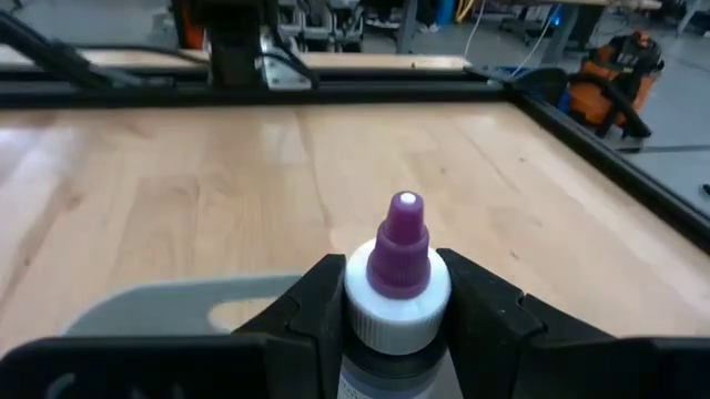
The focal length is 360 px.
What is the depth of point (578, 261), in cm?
27.3
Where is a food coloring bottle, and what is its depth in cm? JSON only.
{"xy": [396, 290], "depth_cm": 8.1}
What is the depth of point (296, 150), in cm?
35.0
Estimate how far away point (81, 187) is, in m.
0.277
